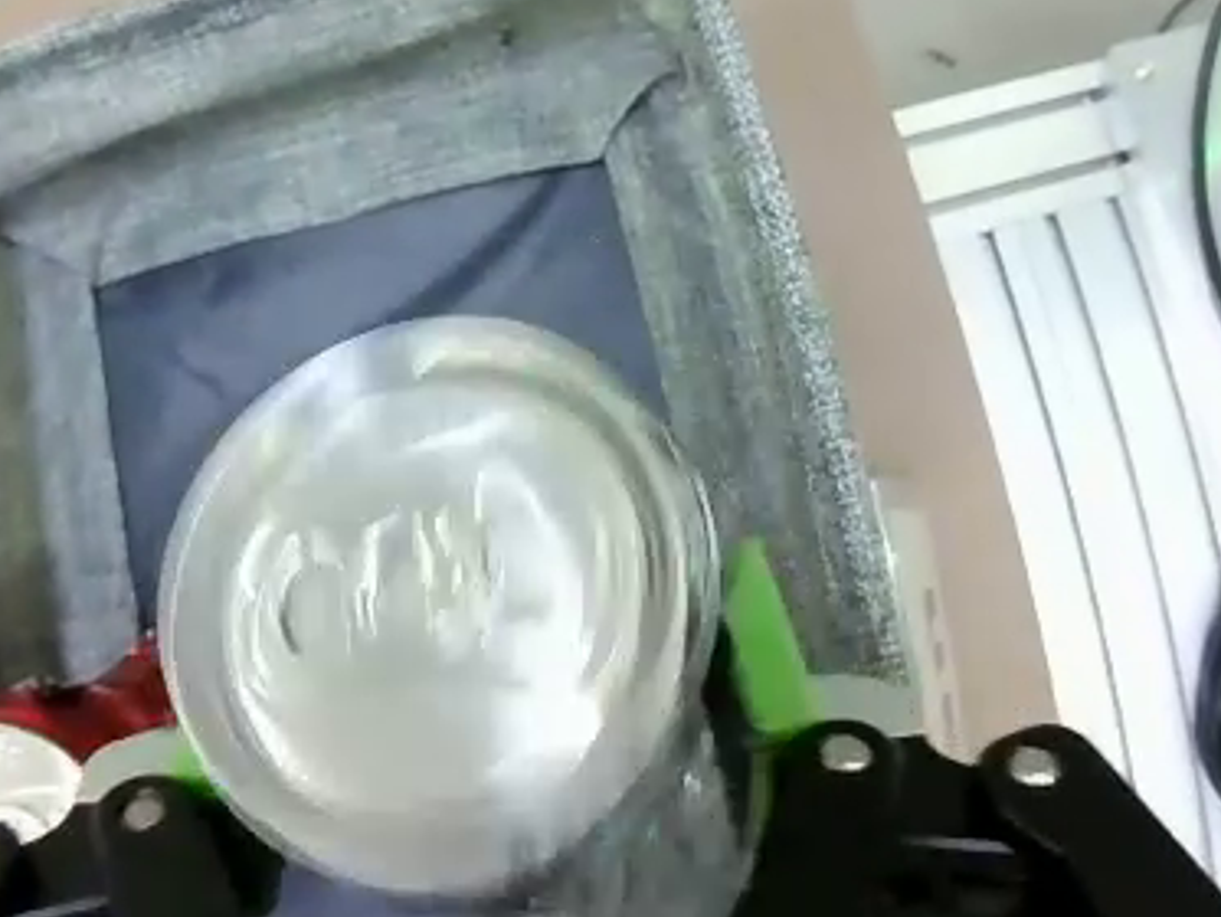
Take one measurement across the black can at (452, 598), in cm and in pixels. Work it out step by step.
Actual size ≈ 5.3 cm
Endpoints: (210, 778), (668, 439)
Size in the image = sqrt((668 - 210)^2 + (778 - 439)^2) = 570 px
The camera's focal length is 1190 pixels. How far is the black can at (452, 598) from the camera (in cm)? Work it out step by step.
Depth = focal length * actual size / size in the image = 1190 * 5.3 / 570 = 11.1 cm
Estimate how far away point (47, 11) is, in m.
0.394
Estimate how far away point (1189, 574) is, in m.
0.400
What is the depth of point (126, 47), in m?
0.298
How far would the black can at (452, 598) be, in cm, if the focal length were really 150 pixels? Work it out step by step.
Depth = focal length * actual size / size in the image = 150 * 5.3 / 570 = 1.4 cm
